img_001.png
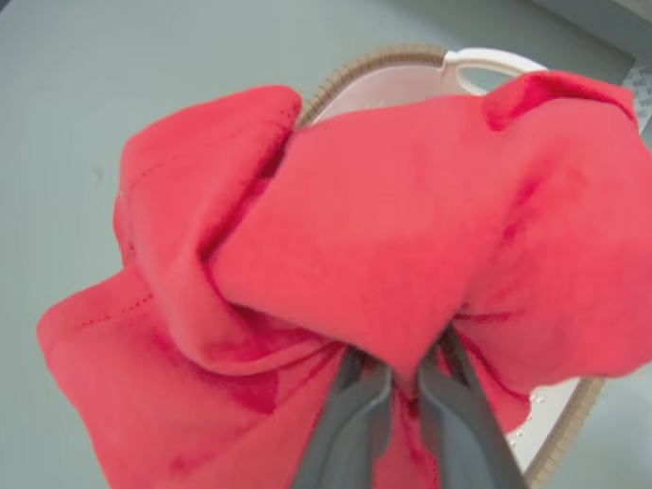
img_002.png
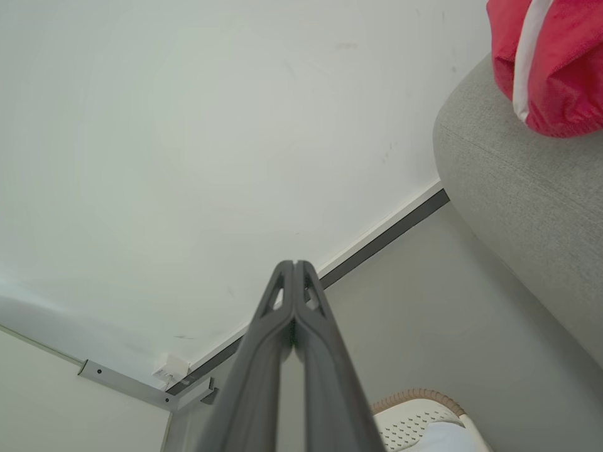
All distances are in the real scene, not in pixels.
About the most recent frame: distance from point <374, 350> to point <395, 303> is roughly 0.116 metres
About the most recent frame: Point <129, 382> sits 0.857 metres from the camera.
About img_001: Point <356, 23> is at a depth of 0.528 metres.
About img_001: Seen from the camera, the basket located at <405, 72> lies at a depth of 0.313 metres.
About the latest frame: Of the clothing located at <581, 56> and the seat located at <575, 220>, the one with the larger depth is the seat.
